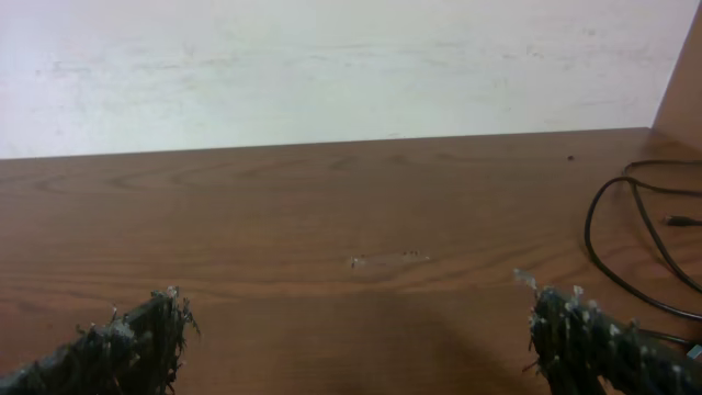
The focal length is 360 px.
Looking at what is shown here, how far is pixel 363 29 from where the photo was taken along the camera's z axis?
0.529m

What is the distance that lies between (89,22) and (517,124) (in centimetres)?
69.0

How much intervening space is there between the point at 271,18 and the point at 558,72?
18.15 inches

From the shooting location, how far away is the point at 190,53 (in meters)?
0.537

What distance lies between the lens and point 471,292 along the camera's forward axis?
12.51 inches

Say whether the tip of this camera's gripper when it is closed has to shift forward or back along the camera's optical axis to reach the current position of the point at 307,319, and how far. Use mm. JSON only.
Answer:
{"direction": "forward", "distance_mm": 205}

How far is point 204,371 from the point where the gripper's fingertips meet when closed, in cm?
21.9

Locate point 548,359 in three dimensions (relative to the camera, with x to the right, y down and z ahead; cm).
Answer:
(4.6, 3.7, 8.0)

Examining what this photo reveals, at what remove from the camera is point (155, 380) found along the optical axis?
3.41 inches

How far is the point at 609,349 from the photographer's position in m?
0.067

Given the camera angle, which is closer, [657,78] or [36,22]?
[36,22]

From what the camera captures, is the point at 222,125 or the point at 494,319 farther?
the point at 222,125

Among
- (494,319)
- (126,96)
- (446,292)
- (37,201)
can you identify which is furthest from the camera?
(126,96)

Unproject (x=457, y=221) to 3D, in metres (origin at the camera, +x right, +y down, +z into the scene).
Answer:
(0.128, 0.029, 0.412)

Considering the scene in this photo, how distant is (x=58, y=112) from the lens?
1.887 ft

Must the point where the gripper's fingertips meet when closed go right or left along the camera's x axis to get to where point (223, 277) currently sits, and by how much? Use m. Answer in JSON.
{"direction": "left", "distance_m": 0.121}

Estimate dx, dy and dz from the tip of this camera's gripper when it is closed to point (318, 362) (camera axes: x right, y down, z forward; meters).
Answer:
(-0.022, 0.090, 0.171)

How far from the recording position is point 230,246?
387 millimetres

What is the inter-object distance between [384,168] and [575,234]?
256 millimetres

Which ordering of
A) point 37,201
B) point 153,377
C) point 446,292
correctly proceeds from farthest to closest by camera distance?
1. point 37,201
2. point 446,292
3. point 153,377

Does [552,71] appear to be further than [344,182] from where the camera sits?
Yes

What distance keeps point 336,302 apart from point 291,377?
0.076 metres

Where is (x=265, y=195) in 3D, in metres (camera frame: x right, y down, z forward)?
(-0.109, 0.000, 0.474)

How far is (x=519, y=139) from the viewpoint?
0.600m

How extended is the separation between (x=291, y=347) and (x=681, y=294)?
13.29 inches

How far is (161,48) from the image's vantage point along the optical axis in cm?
53.3

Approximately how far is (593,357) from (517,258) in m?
0.312
